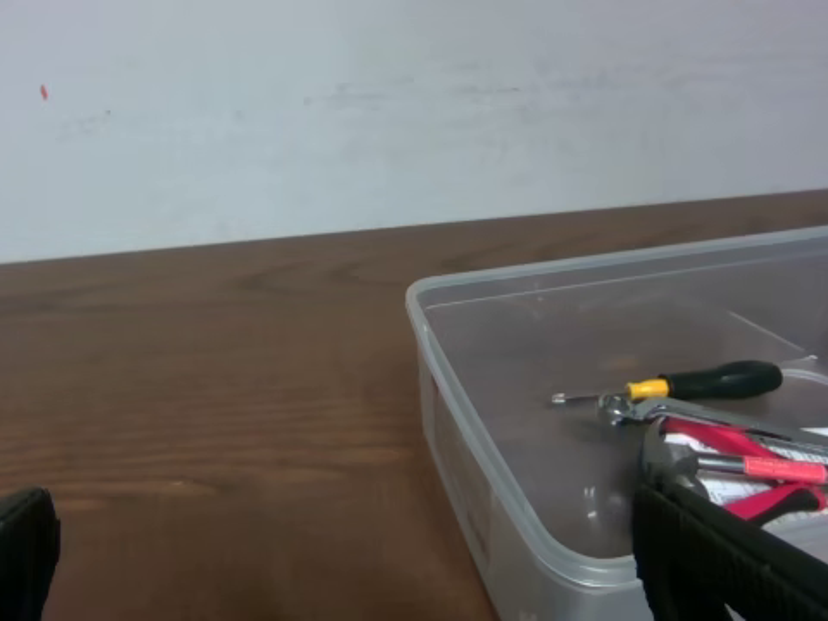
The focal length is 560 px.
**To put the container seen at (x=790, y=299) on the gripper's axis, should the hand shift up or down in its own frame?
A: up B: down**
B

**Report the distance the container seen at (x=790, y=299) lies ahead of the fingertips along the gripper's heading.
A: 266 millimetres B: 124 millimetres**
A

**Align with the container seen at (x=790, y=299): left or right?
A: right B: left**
A

